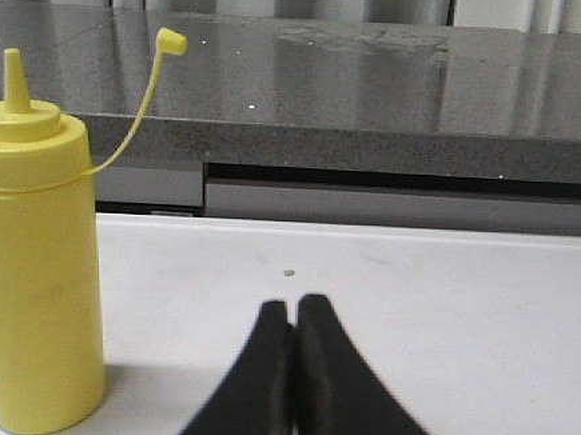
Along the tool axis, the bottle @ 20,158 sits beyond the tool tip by 17.8cm.
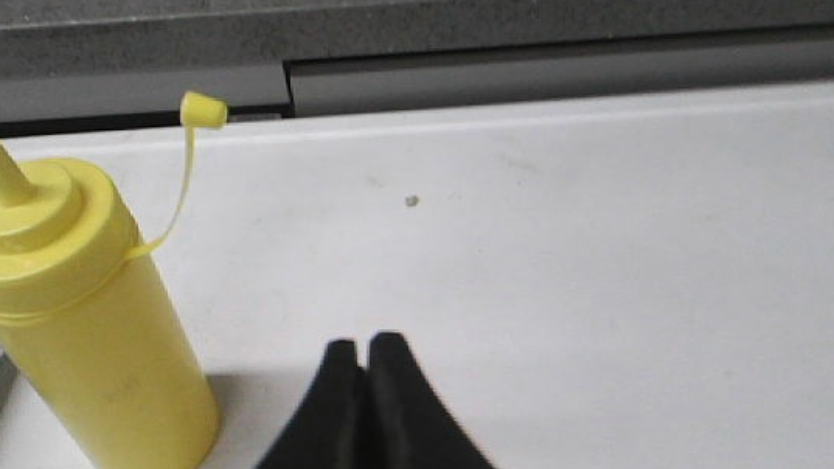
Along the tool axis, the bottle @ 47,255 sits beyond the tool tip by 13.0cm.
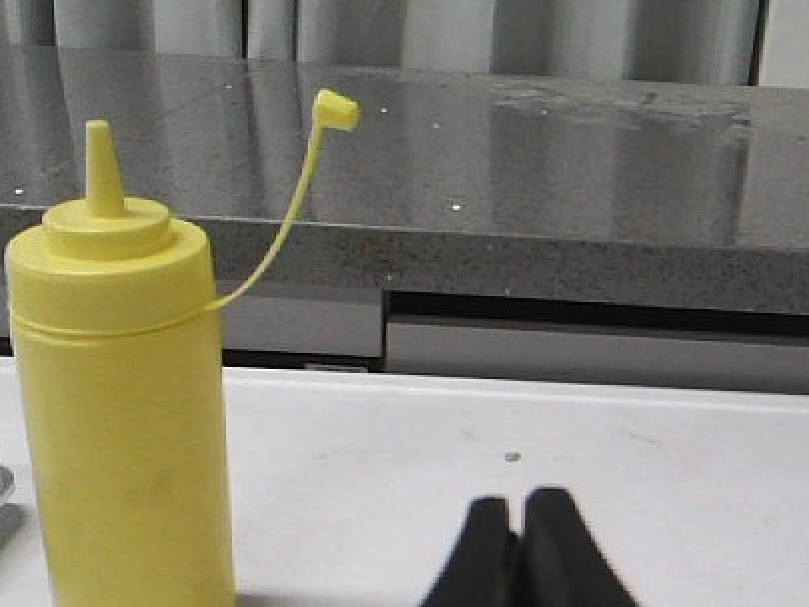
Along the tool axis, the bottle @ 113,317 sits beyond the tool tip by 17.8cm.
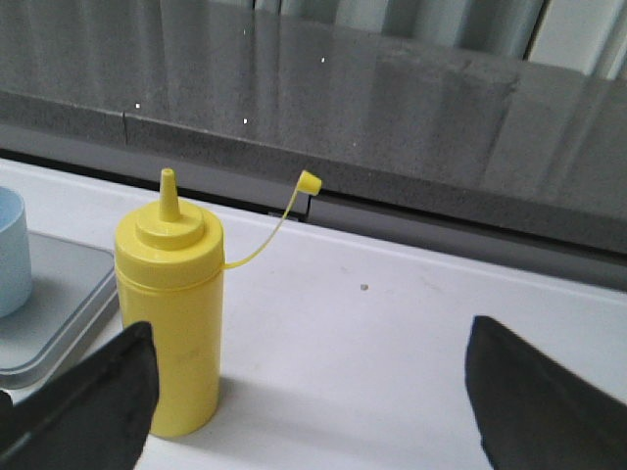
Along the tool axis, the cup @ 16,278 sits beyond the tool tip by 21.9cm.
